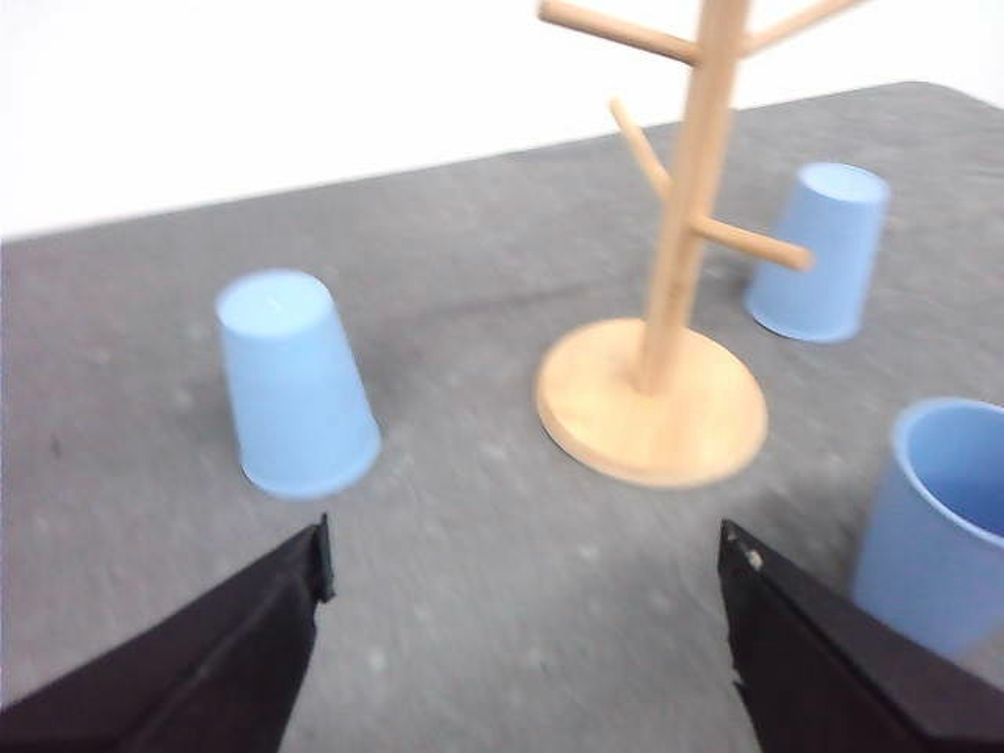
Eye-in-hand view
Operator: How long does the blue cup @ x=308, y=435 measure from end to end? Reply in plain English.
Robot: The real-world length of the blue cup @ x=308, y=435 comes to approximately 5.2 in.
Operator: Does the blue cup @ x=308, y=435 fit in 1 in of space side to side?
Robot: no
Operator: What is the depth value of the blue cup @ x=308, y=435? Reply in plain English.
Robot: The blue cup @ x=308, y=435 appears at a camera distance of 15.6 in.
